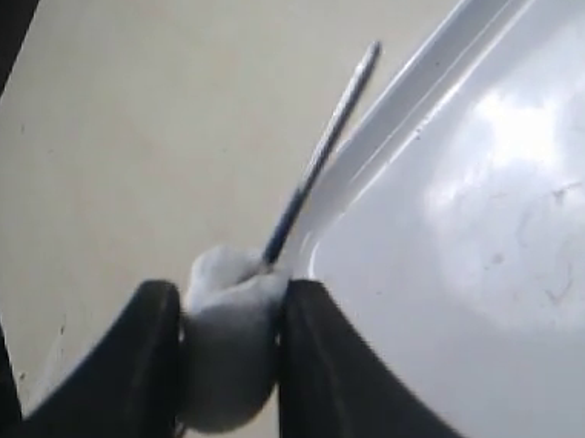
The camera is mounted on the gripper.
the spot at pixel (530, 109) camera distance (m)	0.248
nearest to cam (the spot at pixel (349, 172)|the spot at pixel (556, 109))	spot at pixel (556, 109)
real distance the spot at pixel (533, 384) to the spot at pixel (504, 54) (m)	0.108
